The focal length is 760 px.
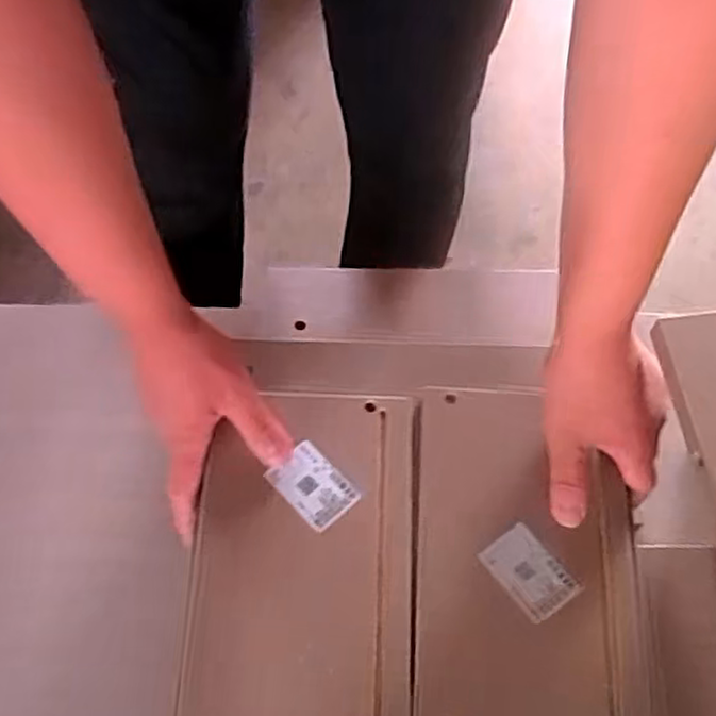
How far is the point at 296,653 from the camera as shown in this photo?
0.480 metres

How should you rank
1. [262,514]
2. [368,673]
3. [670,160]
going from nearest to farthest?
[670,160]
[368,673]
[262,514]

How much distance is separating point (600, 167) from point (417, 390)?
0.206 meters

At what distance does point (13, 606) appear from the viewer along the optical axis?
0.632m

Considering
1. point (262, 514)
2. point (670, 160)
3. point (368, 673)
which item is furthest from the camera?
point (262, 514)

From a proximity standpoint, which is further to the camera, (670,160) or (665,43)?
(670,160)

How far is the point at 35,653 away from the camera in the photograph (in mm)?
617

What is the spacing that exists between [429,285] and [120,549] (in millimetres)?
375

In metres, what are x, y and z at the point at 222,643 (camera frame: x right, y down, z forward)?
(-0.088, 0.187, 0.478)

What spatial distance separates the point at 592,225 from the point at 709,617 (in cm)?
33.1

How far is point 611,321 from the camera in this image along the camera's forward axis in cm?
47.2

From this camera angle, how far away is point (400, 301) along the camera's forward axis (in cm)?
73.1

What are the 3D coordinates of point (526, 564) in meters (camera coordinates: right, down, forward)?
(0.115, 0.142, 0.505)

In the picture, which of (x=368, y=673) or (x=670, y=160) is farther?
(x=368, y=673)

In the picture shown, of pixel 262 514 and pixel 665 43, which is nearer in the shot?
pixel 665 43

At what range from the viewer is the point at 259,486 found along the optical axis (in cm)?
53.0

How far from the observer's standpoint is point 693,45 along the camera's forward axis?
1.226ft

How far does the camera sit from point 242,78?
0.703m

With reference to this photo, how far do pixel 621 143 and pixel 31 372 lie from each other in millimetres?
552

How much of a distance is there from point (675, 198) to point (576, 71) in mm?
89

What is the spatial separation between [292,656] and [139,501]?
261mm

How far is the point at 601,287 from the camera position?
46.8 centimetres

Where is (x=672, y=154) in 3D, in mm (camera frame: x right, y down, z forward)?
(168, -106, 417)
